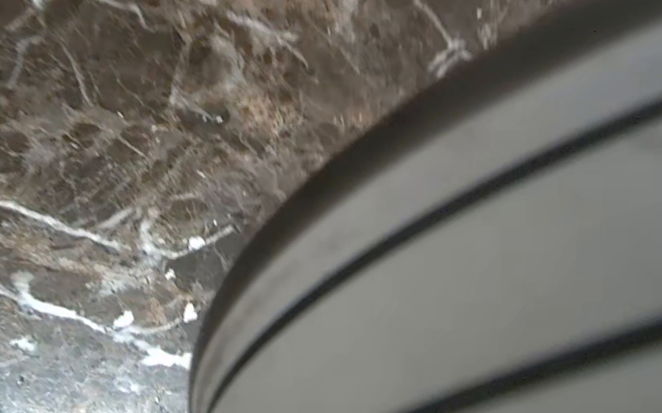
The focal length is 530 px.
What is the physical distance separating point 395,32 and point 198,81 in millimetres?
140

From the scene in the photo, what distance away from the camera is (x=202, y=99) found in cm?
30.1

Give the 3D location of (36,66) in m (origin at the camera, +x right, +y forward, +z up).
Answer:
(-0.156, 0.253, 0.070)

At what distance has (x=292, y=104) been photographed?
0.331 m

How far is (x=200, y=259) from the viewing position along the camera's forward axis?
1.020ft

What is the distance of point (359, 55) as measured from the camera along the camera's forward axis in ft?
1.151

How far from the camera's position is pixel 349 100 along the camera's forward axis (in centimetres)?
35.1

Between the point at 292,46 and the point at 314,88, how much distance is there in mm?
28

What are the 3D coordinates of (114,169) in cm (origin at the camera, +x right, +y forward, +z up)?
(-12.2, 27.9, 2.0)

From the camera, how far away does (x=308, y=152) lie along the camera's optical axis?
34.0 cm

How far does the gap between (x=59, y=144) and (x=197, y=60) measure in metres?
0.091

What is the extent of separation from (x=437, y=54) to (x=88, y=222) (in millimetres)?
253

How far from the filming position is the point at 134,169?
285 mm

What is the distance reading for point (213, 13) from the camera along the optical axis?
0.981 ft

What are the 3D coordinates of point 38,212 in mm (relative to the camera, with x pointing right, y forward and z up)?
(-158, 261, -3)

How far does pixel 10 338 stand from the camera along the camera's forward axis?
26.1 centimetres
